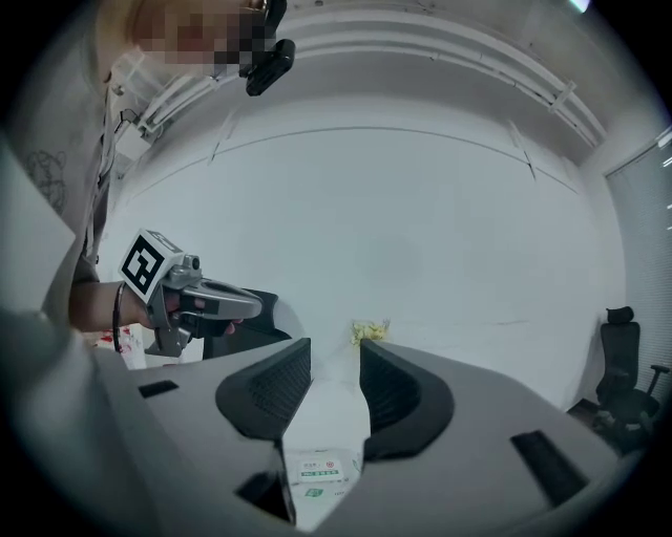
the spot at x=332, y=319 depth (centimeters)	68.1
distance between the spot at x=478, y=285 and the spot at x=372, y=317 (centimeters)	53.2
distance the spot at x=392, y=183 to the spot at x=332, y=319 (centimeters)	71.5
